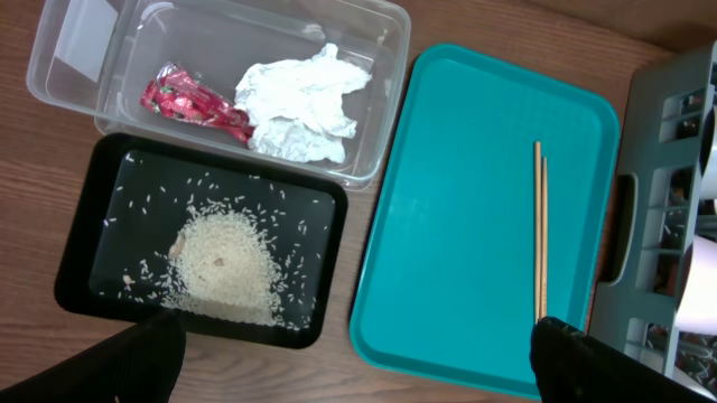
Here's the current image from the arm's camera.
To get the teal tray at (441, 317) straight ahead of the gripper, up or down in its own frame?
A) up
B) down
B) down

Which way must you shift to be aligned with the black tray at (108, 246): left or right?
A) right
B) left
B) left

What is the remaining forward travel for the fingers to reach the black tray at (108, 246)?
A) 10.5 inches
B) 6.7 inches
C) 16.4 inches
A) 10.5 inches

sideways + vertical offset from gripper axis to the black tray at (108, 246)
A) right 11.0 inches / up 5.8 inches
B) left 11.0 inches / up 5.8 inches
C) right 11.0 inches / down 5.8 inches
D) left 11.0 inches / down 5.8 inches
D) left 11.0 inches / down 5.8 inches

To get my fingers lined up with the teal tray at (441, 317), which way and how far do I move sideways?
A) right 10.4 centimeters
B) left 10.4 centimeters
A) right 10.4 centimeters

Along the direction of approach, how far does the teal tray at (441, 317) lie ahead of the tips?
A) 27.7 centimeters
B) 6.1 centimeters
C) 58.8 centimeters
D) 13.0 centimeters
A) 27.7 centimeters

